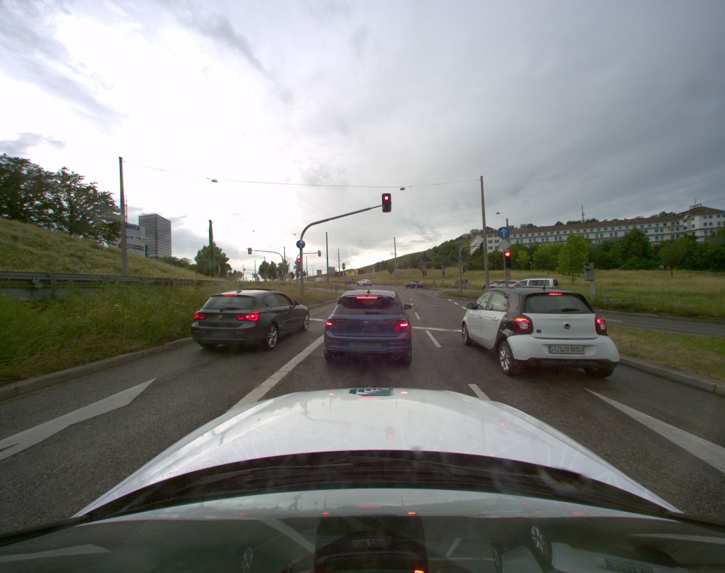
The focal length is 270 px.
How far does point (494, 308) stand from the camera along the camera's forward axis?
545cm

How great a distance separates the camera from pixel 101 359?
5.12 metres

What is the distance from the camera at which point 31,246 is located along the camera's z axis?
2298 centimetres

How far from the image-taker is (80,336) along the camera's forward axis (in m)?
5.32

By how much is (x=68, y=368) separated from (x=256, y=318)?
3.06m

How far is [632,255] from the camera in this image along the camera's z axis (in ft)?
233

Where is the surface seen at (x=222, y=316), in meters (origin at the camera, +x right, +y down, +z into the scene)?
(-3.13, 0.68, 5.87)

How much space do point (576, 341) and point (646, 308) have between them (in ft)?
52.7

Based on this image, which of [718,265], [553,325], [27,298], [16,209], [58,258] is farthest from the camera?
[718,265]

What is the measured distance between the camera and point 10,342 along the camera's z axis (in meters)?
4.17

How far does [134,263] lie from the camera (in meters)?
30.7

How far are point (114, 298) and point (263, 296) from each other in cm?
404

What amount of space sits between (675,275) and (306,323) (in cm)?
6193

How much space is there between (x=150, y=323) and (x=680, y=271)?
81309 mm

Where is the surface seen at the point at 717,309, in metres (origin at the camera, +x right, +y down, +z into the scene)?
(16.76, 1.17, 12.98)

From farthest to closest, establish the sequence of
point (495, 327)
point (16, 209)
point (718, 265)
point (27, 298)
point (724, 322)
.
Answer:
point (718, 265)
point (16, 209)
point (724, 322)
point (27, 298)
point (495, 327)

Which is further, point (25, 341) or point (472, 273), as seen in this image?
point (472, 273)

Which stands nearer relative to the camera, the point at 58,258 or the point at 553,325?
the point at 553,325

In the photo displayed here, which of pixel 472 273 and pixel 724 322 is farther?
pixel 472 273

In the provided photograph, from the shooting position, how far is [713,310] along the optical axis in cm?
1306

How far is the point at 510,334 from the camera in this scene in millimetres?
4493

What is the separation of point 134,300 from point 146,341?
1564 mm

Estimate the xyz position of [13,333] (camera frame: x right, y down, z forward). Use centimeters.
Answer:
(-587, 79, 450)
